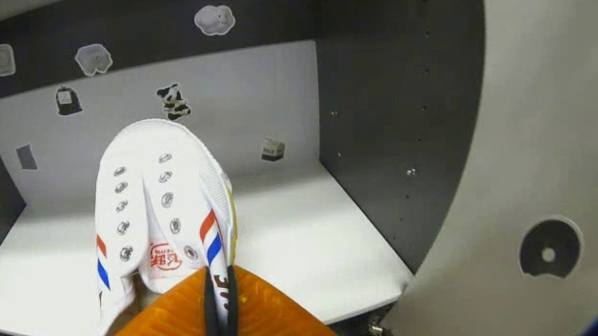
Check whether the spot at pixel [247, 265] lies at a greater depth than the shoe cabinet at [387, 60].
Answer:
Yes.
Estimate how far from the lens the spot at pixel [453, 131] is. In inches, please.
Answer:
7.8in.
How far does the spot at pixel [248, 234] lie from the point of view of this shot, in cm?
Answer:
34.2cm.
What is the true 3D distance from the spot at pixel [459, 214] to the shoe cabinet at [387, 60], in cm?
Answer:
15.4cm.
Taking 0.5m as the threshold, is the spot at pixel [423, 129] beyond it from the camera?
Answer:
No.
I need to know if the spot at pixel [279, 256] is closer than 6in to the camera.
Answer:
No.
